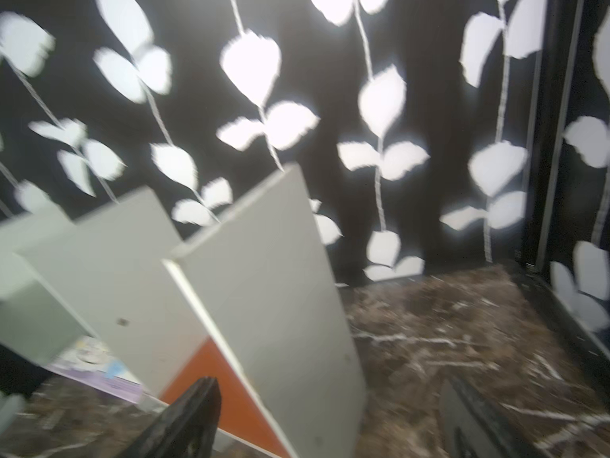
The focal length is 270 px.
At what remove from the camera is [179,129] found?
1.776ft

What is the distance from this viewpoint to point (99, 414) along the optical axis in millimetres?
573

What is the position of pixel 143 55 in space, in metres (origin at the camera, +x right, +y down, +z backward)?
(-0.274, -0.276, -0.489)

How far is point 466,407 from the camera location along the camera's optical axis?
0.06m

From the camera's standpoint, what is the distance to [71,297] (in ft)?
1.04

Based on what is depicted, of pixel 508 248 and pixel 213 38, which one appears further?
pixel 508 248

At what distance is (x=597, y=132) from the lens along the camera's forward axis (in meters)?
0.33

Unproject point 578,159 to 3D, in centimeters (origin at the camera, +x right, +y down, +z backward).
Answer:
(40.3, -9.6, -36.2)

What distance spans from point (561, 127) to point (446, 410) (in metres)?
0.51

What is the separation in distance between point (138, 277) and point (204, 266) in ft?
0.86

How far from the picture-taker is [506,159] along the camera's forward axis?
1.441ft

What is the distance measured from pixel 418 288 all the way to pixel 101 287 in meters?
0.53

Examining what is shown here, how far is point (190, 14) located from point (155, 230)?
321 mm

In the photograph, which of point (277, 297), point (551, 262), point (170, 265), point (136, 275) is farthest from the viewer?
point (551, 262)

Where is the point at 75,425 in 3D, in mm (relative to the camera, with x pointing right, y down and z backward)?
(-462, 371, -571)

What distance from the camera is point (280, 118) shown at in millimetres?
489

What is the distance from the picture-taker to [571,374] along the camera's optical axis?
12.96 inches

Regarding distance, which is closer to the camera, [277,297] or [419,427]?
[277,297]

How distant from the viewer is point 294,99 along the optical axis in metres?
0.47

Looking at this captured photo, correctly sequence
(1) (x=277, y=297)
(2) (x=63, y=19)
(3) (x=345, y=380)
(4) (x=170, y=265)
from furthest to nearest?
1. (2) (x=63, y=19)
2. (3) (x=345, y=380)
3. (1) (x=277, y=297)
4. (4) (x=170, y=265)

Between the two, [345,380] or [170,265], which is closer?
[170,265]

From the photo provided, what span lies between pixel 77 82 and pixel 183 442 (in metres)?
0.68

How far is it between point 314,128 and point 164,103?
0.930 ft
